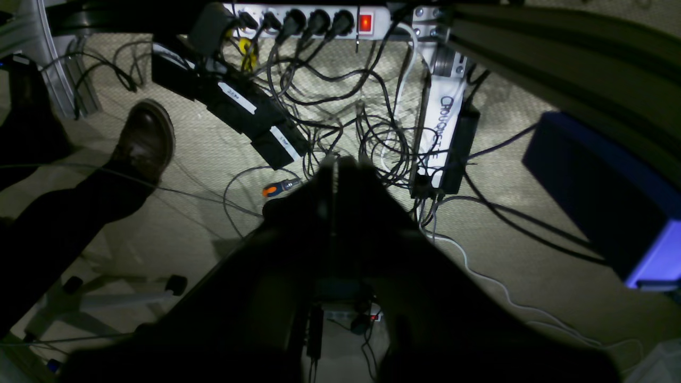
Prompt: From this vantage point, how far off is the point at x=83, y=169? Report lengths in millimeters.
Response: Estimated at 795mm.

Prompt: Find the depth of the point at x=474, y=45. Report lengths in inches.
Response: It's 13.8in away.

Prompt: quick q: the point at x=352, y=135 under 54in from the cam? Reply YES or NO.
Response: YES

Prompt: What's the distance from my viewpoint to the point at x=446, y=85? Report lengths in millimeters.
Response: 549mm, roughly.

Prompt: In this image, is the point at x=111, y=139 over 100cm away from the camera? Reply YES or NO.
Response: NO

